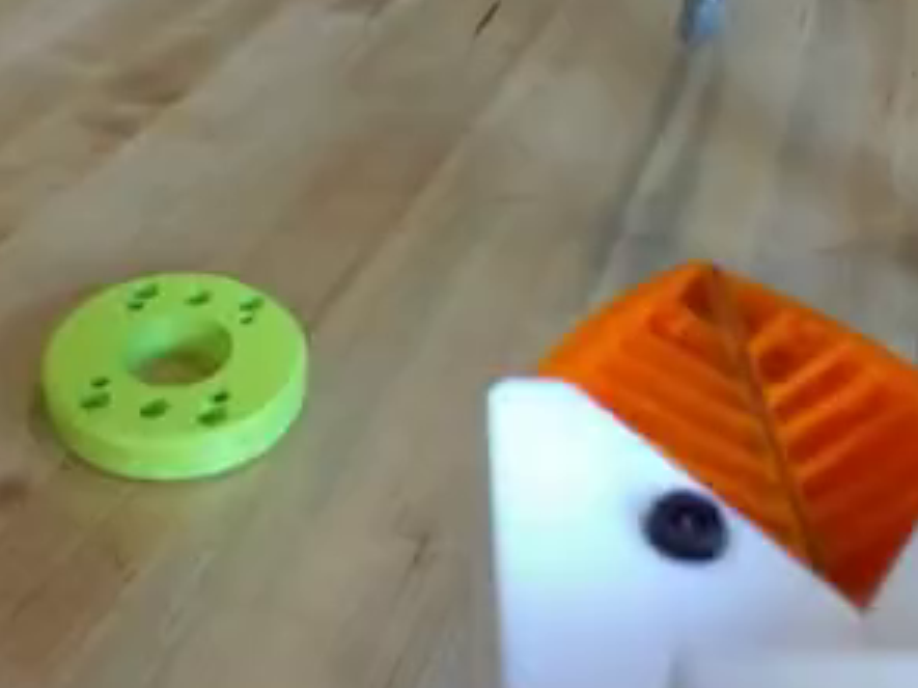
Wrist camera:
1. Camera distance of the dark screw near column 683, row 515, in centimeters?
11.7
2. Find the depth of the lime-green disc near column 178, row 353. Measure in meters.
0.408
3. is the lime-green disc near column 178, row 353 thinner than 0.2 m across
yes
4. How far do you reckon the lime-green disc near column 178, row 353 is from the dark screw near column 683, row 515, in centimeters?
31.3
